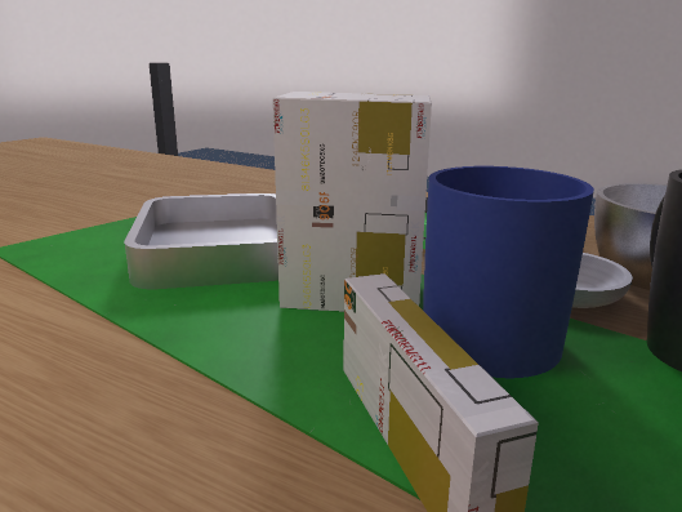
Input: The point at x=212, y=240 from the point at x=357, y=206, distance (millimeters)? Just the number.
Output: 194
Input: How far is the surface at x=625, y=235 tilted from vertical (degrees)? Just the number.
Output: 8
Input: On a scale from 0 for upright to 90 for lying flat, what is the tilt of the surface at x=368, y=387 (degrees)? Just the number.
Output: 0
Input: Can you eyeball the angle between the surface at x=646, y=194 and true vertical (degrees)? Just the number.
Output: 2
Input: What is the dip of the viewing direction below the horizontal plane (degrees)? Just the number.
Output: 20
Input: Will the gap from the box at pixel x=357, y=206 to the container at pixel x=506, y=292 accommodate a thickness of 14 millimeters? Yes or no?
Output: No.
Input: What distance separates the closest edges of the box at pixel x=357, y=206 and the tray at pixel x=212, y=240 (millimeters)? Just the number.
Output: 4
